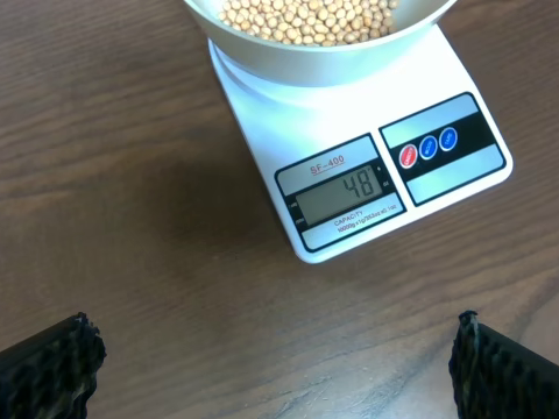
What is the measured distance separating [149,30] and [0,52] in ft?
0.38

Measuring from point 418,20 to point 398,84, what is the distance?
0.131ft

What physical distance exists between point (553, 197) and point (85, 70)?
34.2 cm

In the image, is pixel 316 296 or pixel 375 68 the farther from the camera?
pixel 316 296

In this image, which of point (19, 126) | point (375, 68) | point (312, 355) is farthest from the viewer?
point (19, 126)

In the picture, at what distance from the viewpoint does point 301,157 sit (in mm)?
237

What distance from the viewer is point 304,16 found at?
0.24m

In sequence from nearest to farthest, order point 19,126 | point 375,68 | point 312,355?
point 375,68 < point 312,355 < point 19,126

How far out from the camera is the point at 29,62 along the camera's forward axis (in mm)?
283

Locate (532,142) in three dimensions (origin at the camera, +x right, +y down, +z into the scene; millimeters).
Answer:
(174, -46, 258)

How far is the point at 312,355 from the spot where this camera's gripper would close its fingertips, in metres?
0.15

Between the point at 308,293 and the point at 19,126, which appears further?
the point at 19,126

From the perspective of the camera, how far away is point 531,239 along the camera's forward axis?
24.3 cm

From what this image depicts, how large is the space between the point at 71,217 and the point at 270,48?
17.9 cm

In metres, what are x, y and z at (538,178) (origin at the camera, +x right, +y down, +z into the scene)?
(0.174, -0.021, 0.252)

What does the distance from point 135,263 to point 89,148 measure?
0.297 feet

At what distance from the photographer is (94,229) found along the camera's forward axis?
25.1 cm

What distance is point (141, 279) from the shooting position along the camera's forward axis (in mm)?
242

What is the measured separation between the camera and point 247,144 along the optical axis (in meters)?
0.26

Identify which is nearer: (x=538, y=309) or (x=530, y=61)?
(x=538, y=309)

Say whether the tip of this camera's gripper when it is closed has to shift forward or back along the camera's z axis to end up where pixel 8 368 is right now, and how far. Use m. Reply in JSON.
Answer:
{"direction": "back", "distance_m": 0.028}

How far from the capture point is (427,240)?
24.4 centimetres

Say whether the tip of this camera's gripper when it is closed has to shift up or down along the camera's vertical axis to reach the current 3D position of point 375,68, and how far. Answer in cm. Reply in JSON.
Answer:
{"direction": "up", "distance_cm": 10.7}

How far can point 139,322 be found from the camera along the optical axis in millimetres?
236

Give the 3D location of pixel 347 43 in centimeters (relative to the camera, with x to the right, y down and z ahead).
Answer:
(4.2, -10.3, 23.4)

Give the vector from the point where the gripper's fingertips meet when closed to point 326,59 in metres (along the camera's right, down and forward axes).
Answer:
(0.022, -0.101, 0.075)

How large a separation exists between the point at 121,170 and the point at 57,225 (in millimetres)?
56
